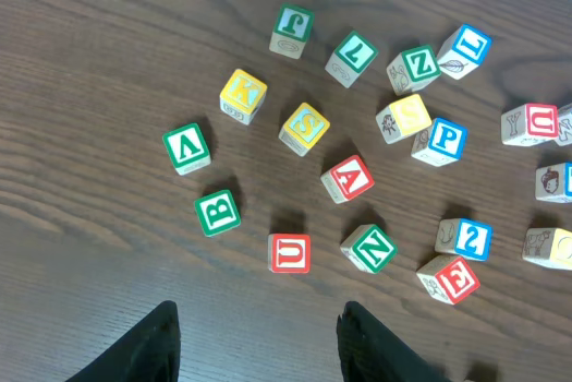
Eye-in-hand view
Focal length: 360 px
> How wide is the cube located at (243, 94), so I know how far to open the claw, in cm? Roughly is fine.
3
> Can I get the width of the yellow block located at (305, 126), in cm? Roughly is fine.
3
